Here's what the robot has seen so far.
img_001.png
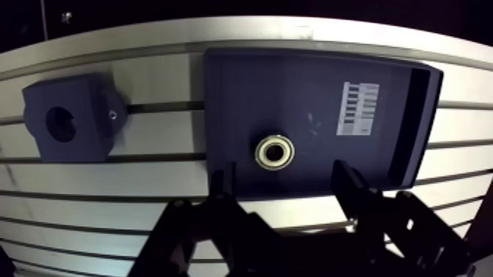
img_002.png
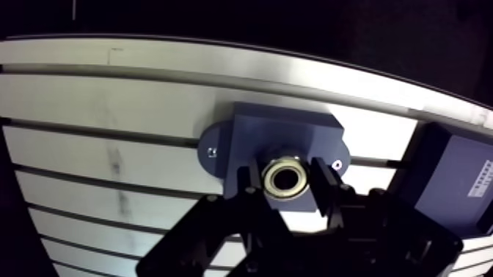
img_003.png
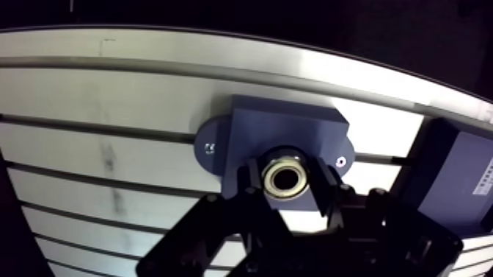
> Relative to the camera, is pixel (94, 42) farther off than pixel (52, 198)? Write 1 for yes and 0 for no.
0
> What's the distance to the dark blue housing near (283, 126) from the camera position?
169 mm
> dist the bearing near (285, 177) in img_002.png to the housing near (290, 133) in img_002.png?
29 mm
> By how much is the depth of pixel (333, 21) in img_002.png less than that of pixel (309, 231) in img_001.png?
139 mm
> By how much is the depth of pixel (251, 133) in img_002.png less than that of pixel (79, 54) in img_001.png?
33 mm
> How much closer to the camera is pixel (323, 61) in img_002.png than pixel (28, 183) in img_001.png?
88 mm
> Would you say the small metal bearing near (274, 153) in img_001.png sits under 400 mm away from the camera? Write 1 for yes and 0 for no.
1
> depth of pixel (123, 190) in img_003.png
221 mm
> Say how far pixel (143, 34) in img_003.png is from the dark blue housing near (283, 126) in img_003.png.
105 mm
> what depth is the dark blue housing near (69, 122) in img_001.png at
232 mm
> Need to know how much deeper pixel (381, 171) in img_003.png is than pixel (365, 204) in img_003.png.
94 mm
